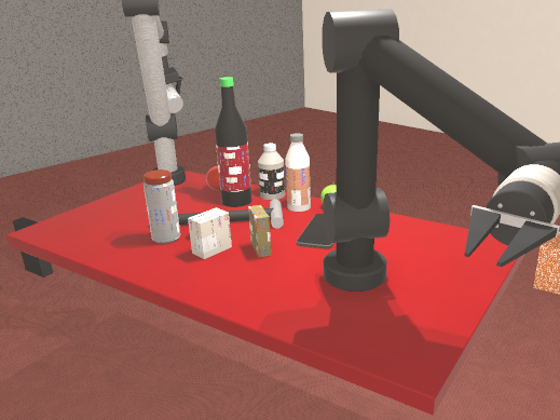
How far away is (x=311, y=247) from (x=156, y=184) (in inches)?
13.20

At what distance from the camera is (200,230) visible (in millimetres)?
1039

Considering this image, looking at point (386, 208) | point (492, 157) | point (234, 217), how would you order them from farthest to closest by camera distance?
point (234, 217) > point (386, 208) > point (492, 157)

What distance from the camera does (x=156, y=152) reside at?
145.5 centimetres

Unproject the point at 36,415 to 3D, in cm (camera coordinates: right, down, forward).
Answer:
(-78.8, 66.3, 175.1)

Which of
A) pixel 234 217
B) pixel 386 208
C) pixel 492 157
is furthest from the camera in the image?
pixel 234 217

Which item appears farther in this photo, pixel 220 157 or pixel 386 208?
pixel 220 157

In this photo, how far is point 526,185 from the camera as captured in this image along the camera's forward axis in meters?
0.578

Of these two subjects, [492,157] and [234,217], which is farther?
[234,217]

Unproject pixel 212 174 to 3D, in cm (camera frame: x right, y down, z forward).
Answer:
(-17.5, -9.1, 138.8)

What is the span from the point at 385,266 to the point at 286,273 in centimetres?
18.4

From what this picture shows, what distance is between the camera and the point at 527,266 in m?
2.474

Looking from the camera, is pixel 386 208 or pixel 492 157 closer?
pixel 492 157

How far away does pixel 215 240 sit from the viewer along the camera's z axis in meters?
1.069

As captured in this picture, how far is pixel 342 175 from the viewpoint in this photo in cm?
87.1

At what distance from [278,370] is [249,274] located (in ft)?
3.265

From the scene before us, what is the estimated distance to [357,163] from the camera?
85.0 centimetres

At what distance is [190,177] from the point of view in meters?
1.530

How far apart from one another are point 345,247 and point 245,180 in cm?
44.5

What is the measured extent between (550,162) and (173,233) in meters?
0.746

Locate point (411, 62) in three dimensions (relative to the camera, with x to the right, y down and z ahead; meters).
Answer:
(0.183, -0.206, 0.743)

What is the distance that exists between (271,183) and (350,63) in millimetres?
575

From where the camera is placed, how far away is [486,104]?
71.1 centimetres
